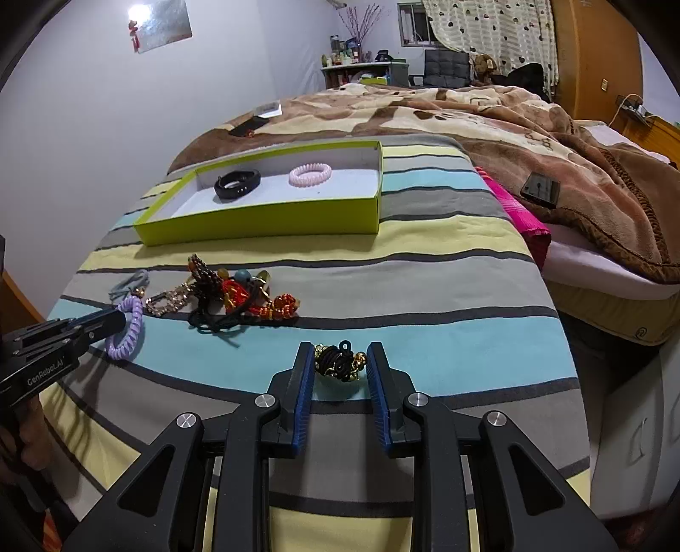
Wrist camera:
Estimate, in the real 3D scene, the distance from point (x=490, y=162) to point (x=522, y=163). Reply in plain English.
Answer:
Measured point to point, point (x=490, y=162) and point (x=522, y=163) are 12.1 cm apart.
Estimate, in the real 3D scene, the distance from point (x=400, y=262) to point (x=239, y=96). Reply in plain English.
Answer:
Measured point to point, point (x=400, y=262) and point (x=239, y=96) are 199.9 cm apart.
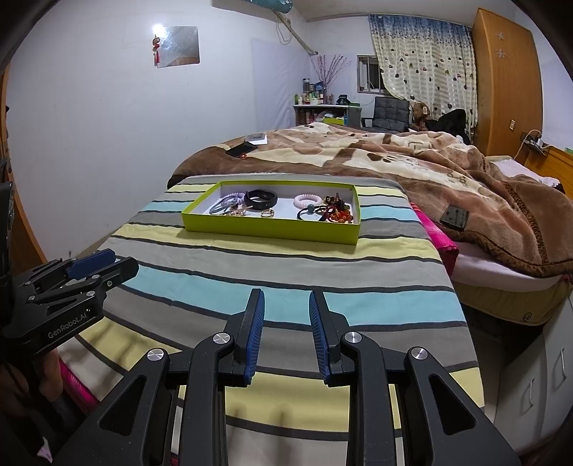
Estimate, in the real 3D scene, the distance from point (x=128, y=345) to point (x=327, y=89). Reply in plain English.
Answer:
Measured point to point, point (x=128, y=345) and point (x=327, y=89) are 314.0 cm apart.
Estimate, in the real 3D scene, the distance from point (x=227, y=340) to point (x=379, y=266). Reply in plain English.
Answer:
Measured point to point, point (x=227, y=340) and point (x=379, y=266) are 22.5 cm apart.
